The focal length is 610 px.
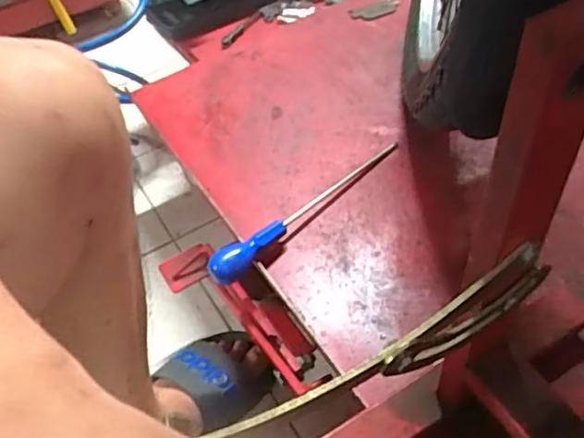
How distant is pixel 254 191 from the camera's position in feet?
2.321

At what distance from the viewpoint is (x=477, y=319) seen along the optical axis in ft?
1.221

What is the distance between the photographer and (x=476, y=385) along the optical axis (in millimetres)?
430

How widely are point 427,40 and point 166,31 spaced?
1.267 ft

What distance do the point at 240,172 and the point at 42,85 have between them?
44.4 cm

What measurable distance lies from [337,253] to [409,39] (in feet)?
1.049

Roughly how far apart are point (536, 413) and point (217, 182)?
44.4 centimetres

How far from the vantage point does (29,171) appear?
284 mm

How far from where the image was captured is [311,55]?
83.8 centimetres

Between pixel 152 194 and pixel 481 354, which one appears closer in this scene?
pixel 481 354

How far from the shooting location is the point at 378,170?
69.9cm

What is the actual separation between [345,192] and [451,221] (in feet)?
0.414

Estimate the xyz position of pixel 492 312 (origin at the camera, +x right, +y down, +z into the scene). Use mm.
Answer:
(123, 58, 375)

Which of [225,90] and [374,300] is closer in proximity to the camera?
[374,300]

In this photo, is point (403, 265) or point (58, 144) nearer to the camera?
point (58, 144)

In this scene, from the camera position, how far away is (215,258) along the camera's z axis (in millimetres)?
602

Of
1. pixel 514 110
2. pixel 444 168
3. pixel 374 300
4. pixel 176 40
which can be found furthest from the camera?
pixel 176 40

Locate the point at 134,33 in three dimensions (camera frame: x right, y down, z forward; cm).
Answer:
(-28.6, -33.6, 110.2)

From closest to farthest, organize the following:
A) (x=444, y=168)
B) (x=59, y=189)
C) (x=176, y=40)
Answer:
(x=59, y=189)
(x=444, y=168)
(x=176, y=40)

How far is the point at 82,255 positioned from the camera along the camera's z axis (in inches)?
13.54

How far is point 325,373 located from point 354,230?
0.513 feet

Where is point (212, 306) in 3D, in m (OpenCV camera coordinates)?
(-0.107, 0.117, 0.814)

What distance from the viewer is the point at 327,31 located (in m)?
0.872
